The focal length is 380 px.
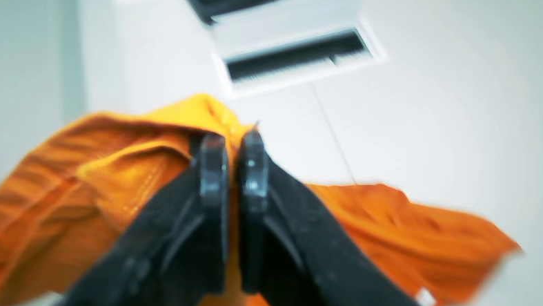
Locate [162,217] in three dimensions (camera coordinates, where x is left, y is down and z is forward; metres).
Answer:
(0.024, 0.014, 0.078)

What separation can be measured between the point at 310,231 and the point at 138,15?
641 millimetres

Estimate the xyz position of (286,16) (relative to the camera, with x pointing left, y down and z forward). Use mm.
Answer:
(-21, -208, 600)

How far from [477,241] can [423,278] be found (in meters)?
0.070

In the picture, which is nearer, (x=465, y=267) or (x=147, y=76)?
(x=465, y=267)

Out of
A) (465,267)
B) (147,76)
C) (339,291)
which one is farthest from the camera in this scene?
(147,76)

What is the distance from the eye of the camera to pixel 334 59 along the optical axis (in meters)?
0.561

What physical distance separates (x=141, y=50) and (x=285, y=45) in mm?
222

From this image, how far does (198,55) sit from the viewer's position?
572 mm

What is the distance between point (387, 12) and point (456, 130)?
0.222 m

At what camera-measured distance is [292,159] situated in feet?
1.576

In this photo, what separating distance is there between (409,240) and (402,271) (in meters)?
0.033

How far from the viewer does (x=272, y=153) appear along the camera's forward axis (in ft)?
1.592

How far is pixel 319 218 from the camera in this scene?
0.260ft

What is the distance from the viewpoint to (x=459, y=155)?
1.557 ft

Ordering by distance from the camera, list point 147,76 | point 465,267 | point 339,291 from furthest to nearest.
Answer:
point 147,76 → point 465,267 → point 339,291

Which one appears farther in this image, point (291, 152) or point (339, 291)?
point (291, 152)

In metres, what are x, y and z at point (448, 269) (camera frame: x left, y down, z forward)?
(-0.180, 0.119, 0.392)

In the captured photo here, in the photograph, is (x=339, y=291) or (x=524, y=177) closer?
(x=339, y=291)

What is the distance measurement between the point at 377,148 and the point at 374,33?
19.7 cm

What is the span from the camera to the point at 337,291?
0.061 meters

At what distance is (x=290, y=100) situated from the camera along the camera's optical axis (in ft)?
1.728

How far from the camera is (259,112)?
51.9 cm
